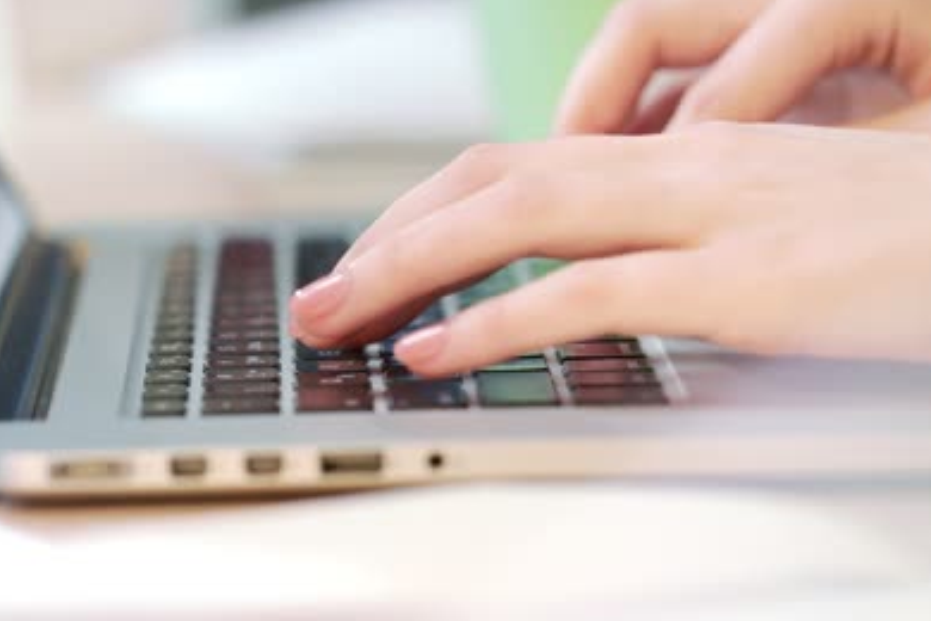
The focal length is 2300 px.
**What is the distance between the camera and the keyboard key row located at (244, 333)?**
22.3 inches

**how long the black key located at (619, 395) in real life**
0.8 inches

